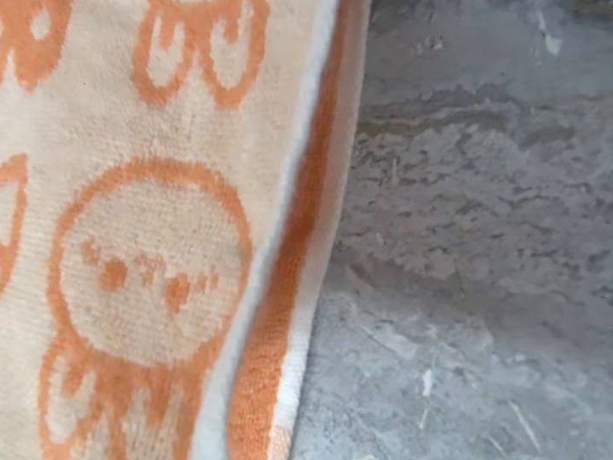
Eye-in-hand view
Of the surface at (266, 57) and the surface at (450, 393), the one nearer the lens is the surface at (266, 57).
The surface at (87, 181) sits 134 mm from the camera.
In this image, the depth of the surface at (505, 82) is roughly 147 mm.
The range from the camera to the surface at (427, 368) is 155 mm.
